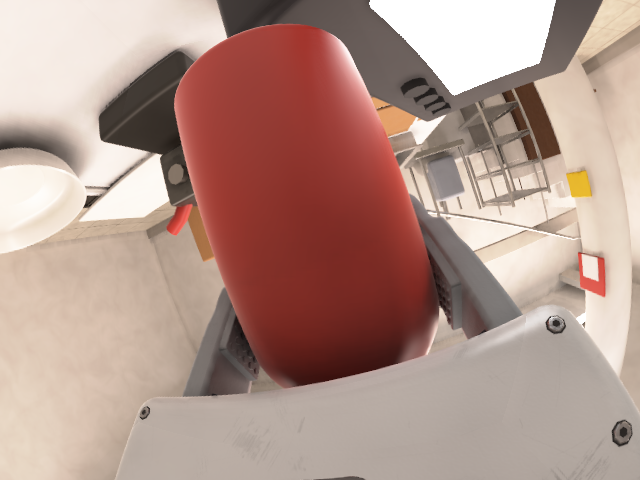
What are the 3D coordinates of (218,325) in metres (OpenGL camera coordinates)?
(-0.038, -0.032, -0.092)

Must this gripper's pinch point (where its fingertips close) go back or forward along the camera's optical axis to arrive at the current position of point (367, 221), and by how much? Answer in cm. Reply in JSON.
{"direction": "back", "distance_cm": 8.1}

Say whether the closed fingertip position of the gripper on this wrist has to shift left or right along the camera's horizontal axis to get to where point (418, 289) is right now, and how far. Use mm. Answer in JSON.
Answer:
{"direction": "right", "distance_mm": 22}

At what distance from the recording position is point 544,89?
1.175 m

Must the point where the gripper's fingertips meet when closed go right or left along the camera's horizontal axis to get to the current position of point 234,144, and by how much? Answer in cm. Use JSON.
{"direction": "left", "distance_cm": 2.7}

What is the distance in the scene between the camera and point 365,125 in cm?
7.0

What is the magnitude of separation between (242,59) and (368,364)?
0.293 ft

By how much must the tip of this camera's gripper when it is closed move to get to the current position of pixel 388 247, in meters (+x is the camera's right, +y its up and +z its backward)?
(0.012, -0.005, 0.079)

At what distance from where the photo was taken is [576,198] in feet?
4.182

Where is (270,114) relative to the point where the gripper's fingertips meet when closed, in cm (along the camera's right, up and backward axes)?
(-1.8, 2.8, 8.5)

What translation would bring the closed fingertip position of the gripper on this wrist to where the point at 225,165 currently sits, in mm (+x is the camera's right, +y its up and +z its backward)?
(-30, 16, 81)

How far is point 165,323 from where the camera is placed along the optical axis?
4.168 meters

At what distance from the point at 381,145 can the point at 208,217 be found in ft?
0.180

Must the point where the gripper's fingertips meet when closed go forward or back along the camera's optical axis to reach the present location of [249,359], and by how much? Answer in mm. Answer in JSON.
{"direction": "back", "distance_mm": 54}

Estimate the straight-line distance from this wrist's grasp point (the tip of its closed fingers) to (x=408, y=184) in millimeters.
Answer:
3878

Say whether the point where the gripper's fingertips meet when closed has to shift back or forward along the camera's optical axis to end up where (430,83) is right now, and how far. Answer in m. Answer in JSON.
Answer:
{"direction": "forward", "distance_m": 0.111}

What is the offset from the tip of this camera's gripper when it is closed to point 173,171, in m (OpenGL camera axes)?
(-0.173, 0.075, -0.123)

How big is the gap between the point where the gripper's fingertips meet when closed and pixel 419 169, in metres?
2.754

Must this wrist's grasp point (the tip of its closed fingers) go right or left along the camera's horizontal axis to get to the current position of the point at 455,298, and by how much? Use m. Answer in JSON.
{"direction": "right", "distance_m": 0.035}
